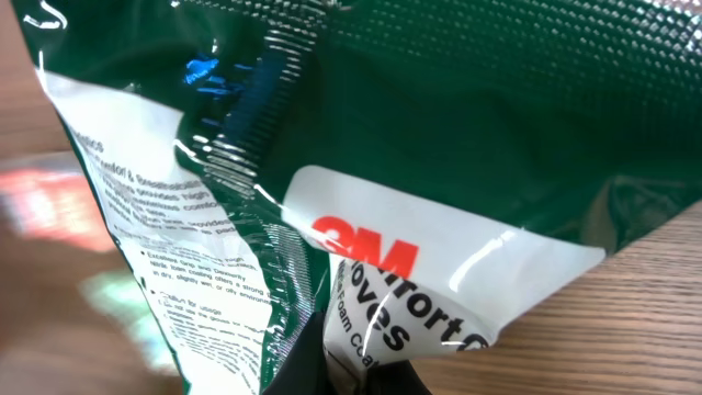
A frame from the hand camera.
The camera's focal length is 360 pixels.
Between the point at x=138, y=351 and the point at x=694, y=281, what's the distance? Give it in centimeters. Reply in plain English.
Answer: Measured in 3D, the distance from the point at x=138, y=351 to the point at x=694, y=281 is 41.3 centimeters.
Can you tell how far the point at x=80, y=284 is from the camera? Give it in centimeters. Reply in plain English.
Answer: The point at x=80, y=284 sits 30.8 centimeters from the camera.
Which has the larger distance to the camera, the point at x=138, y=351 or the point at x=694, y=281? Reply in plain English.
Answer: Of the two, the point at x=138, y=351 and the point at x=694, y=281, the farther is the point at x=138, y=351.
Find the depth of the point at x=465, y=358. Give it in centimeters. Reply in plain English.
Answer: The distance between the camera and the point at x=465, y=358 comes out to 23.3 centimeters.
What distance is the point at x=31, y=263 from the camera at? Give it in centimeters. Reply in plain English.
Answer: As far as I can tell, the point at x=31, y=263 is 31.3 centimeters from the camera.
What is the depth value of the point at x=565, y=342? Give it in centimeters. Reply in plain English.
Answer: The range from the camera to the point at x=565, y=342 is 21.0 centimeters.
Any idea how far the point at x=31, y=263 is from the point at x=80, y=284? Give it in centimeters. Reply in plain English.
Answer: A string stretched from the point at x=31, y=263 to the point at x=80, y=284 would measure 5.0 centimeters.
Determine the distance from the point at x=465, y=358 to the point at x=376, y=313. Give it in centimeters. Reply in plain English.
Answer: The real-world distance between the point at x=465, y=358 and the point at x=376, y=313 is approximately 19.9 centimeters.
